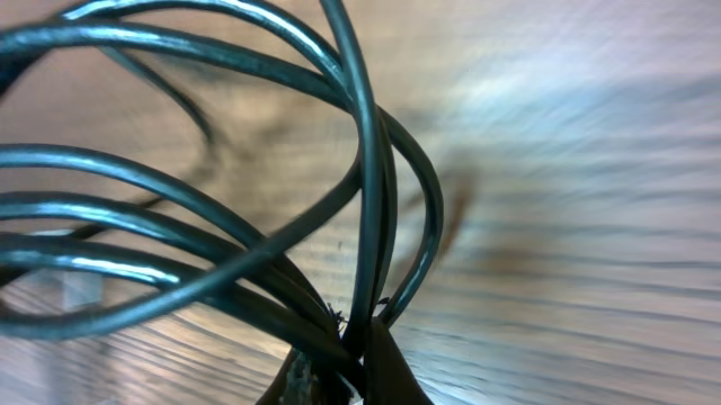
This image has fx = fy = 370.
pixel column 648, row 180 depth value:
11.6 cm
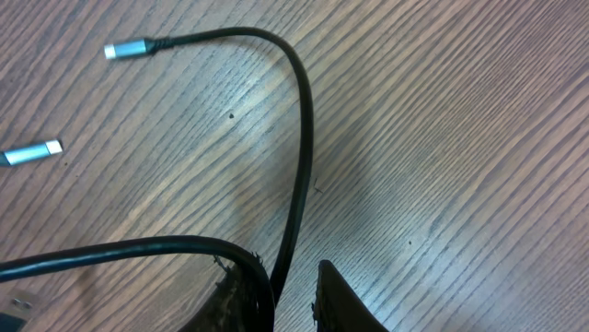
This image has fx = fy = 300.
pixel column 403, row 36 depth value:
20.7 cm
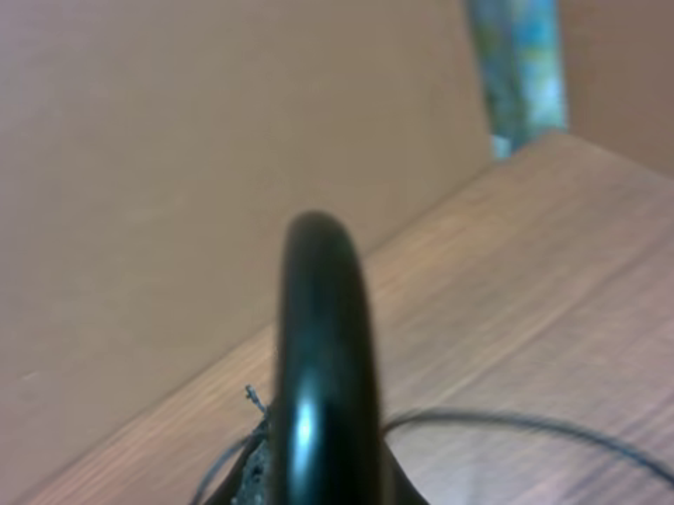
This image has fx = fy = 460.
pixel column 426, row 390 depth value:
35.4 cm
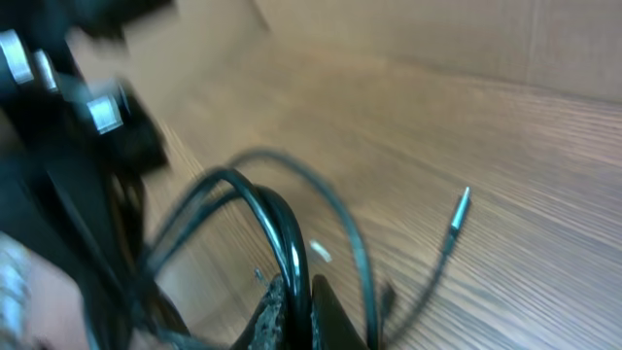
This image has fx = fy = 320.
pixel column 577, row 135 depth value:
33.9 cm
